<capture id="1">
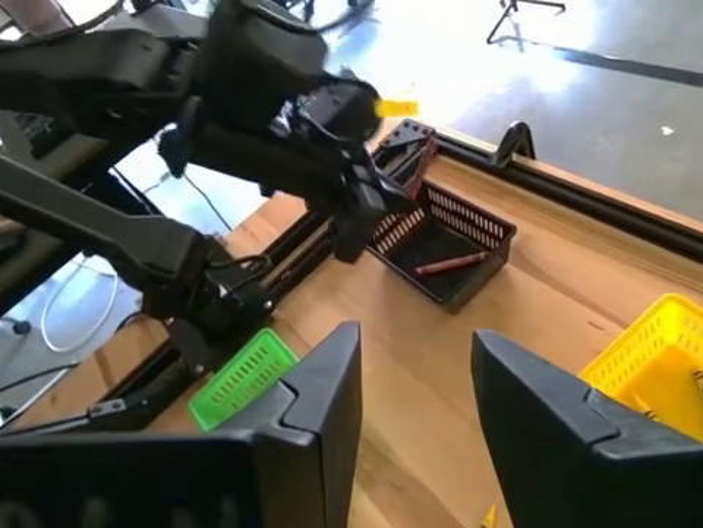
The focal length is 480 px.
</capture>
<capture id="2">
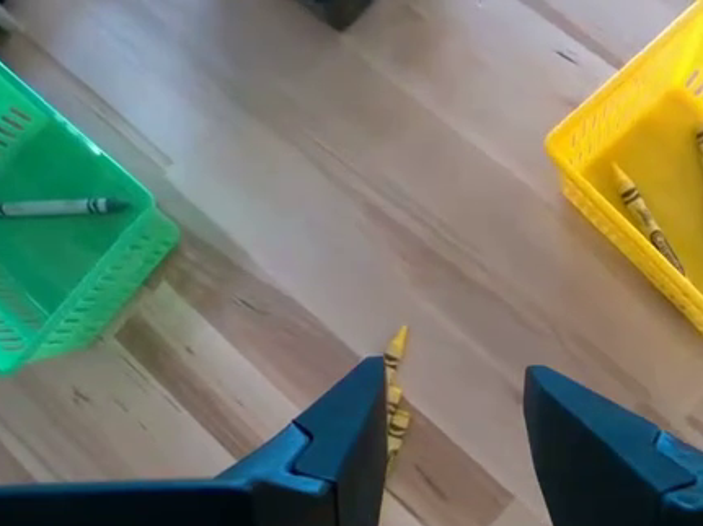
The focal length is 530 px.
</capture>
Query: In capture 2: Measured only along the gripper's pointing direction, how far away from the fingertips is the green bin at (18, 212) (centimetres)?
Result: about 21.8 centimetres
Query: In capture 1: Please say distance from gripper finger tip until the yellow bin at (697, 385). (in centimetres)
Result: about 36.9 centimetres
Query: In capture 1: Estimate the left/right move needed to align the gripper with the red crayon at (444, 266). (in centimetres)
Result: right: 5.8 centimetres
